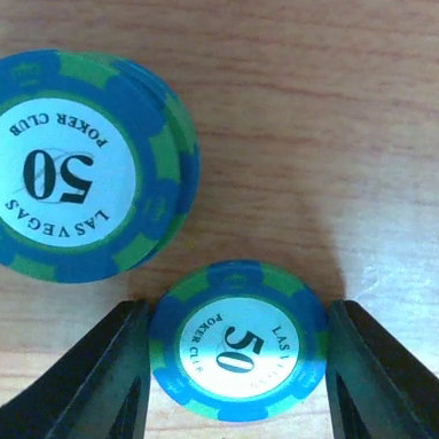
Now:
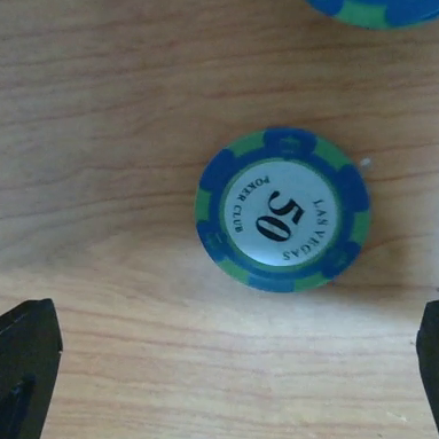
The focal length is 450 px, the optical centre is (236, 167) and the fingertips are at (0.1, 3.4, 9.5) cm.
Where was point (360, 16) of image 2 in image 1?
[32, 270]
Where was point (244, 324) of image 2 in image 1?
out of view
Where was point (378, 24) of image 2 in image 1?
[50, 280]
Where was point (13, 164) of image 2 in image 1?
out of view
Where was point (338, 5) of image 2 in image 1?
[9, 257]
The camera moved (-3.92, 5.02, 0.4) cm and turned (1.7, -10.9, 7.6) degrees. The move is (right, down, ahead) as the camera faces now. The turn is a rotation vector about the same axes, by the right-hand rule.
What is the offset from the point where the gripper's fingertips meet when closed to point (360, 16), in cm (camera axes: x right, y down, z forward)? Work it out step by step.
In image 1: (32, 270)
Lens distortion: small
With the camera's turn undone = (32, 270) rotated by (-1.7, 10.9, -7.6) degrees = (142, 297)
Parallax in y = 297 − 16 = 281 px
Pixels from centre = 297 − 167 = 130 px
Depth = (focal length × move down − pixels from centre × move ahead) ÷ parallax = (450 × 5.02 − 130 × 0.4) ÷ 281 = (2259 − 52) ÷ 281 = 2207 ÷ 281 = 7.9 cm
Right of the camera = (x − centre x) × depth ÷ focal length = (360 − 236) × 7.9 ÷ 450 = 2.2 cm
Down from the camera = (y − centre y) × depth ÷ focal length = (16 − 167) × 7.9 ÷ 450 = -2.7 cm
Offset = (right, down, depth) − fingertips = (2.2, -2.7, 7.9) − (0.1, 3.4, 9.5) = (2.1, -6.1, -1.6) cm
Between the fingers? no
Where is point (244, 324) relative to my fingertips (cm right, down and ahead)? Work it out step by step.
In image 1: out of view, so can't triangulate
Depth ≈ 11.4 cm
Right of the camera = (x − centre x) × depth ÷ focal length = (244 − 236) × 11.4 ÷ 450 = 0.2 cm
Down from the camera = (y − centre y) × depth ÷ focal length = (324 − 167) × 11.4 ÷ 450 = 4.0 cm
Offset = (right, down, depth) − fingertips = (0.2, 4.0, 11.4) − (0.1, 3.4, 9.5) = (0.1, 0.6, 1.9) cm
Between the fingers? maybe
